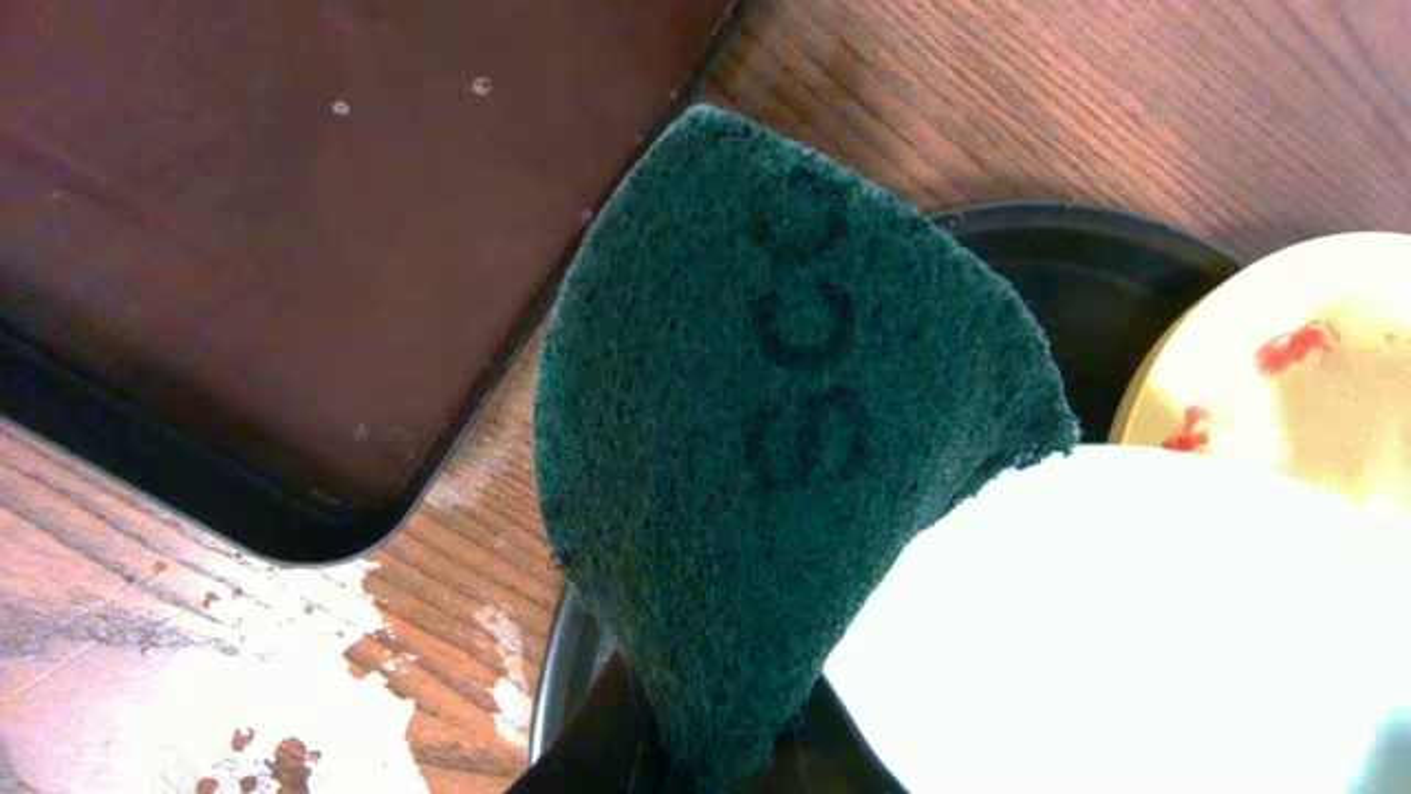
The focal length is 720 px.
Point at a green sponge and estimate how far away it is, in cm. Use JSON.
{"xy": [801, 384], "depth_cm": 6.8}
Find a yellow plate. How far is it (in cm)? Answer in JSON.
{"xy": [1271, 384], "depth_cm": 25.7}
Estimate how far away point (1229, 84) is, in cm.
29.5
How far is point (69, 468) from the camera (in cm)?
19.0
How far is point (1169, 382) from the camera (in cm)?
24.8
